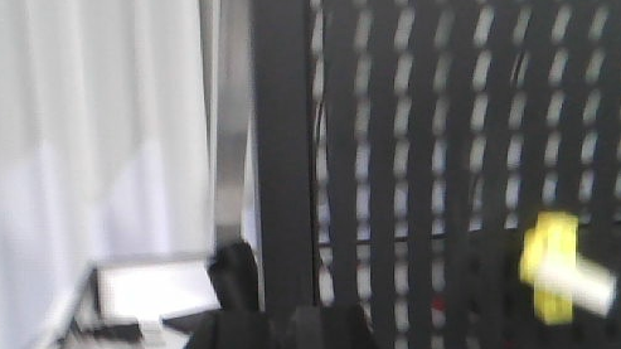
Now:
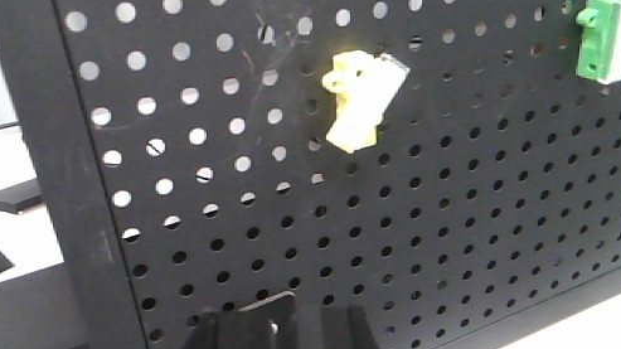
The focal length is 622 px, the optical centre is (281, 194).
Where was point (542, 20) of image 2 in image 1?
out of view
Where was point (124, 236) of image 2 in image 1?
out of view
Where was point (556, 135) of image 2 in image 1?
out of view
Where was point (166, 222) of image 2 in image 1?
out of view
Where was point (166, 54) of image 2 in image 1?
[385, 212]
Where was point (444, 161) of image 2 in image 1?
out of view
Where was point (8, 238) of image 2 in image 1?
out of view
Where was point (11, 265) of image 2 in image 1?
out of view
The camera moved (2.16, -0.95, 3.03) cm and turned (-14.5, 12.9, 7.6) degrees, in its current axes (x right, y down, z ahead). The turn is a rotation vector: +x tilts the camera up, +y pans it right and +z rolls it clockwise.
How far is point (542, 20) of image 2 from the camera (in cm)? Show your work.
In image 1: out of view, so can't triangulate
Estimated depth ≈ 27.8 cm
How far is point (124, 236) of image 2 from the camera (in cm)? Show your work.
In image 1: out of view, so can't triangulate
Estimated depth ≈ 23.9 cm
